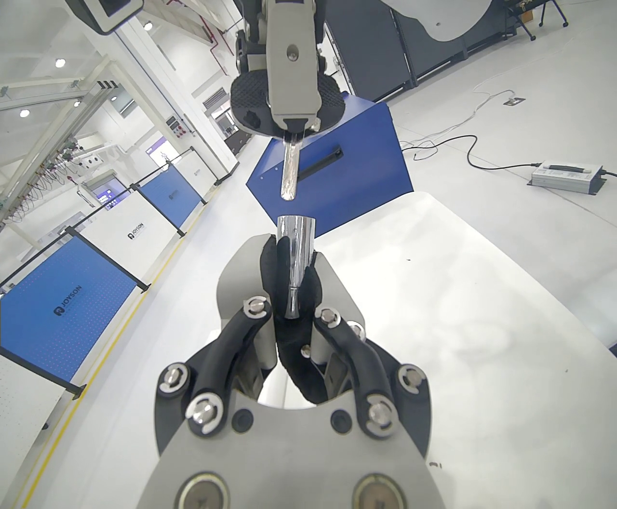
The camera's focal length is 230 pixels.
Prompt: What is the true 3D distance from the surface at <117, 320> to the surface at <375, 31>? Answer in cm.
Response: 521 centimetres.

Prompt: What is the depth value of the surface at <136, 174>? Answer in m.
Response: 5.45 metres.

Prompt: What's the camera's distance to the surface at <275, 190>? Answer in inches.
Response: 26 inches.

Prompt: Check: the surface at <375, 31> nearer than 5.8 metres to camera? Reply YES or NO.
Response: YES.

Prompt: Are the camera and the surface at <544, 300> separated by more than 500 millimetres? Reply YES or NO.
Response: NO.

